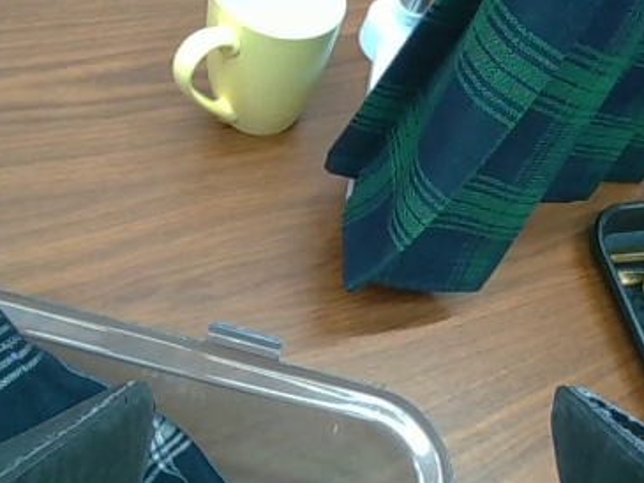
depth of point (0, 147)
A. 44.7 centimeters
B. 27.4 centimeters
A
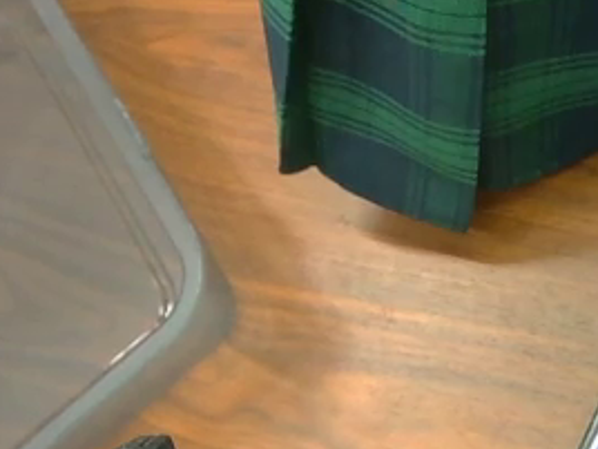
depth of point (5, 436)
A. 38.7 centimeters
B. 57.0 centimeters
B
